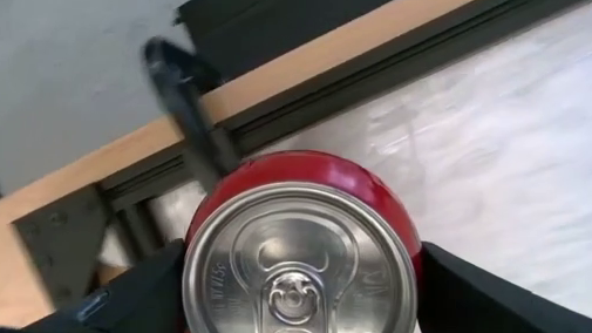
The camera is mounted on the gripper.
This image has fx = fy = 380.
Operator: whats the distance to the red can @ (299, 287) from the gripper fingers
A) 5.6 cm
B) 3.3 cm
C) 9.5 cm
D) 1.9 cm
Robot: D
